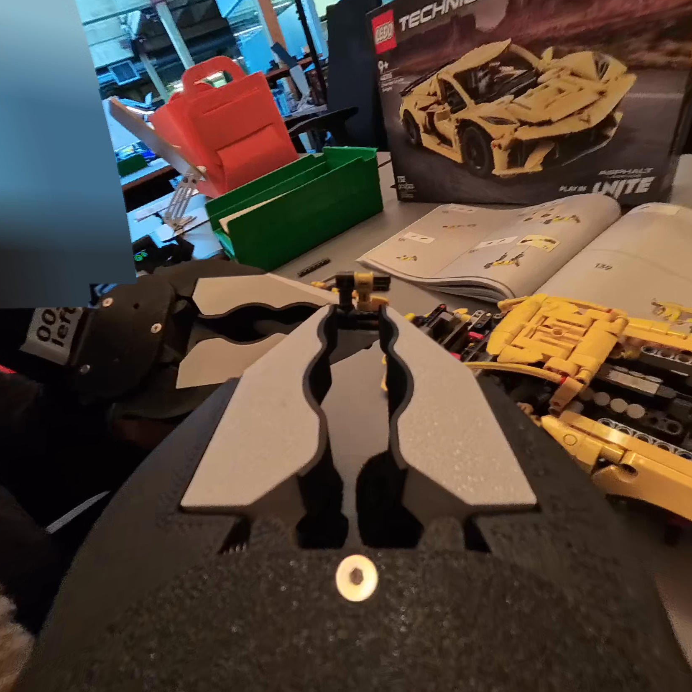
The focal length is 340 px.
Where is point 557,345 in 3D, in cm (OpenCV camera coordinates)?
(12.5, 0.0, 19.1)

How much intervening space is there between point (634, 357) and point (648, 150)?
0.932 feet

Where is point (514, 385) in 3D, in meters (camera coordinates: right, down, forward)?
(0.116, 0.027, 0.225)

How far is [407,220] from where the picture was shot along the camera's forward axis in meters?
0.558

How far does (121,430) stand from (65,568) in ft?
0.330

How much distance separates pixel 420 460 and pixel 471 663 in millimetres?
33

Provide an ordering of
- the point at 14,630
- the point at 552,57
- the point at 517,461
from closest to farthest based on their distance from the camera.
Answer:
the point at 517,461 → the point at 14,630 → the point at 552,57

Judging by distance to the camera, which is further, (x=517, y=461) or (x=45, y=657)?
(x=517, y=461)

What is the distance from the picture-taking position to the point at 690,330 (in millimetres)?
234

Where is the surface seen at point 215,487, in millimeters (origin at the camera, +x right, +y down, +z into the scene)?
(-25, 28, 68)

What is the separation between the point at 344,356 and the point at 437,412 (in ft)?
0.281

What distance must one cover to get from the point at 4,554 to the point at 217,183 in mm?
999

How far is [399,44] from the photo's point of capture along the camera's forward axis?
466 millimetres

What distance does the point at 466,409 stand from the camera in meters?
0.083

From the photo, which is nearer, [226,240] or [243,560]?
[243,560]

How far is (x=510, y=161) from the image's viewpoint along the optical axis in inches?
17.46

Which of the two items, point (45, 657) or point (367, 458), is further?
point (367, 458)

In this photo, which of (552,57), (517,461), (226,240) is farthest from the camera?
(226,240)

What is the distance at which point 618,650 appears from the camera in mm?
41

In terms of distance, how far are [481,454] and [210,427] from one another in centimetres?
6.2

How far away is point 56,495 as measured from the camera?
301 mm

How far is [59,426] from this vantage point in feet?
0.896

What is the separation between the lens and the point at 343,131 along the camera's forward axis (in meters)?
1.113
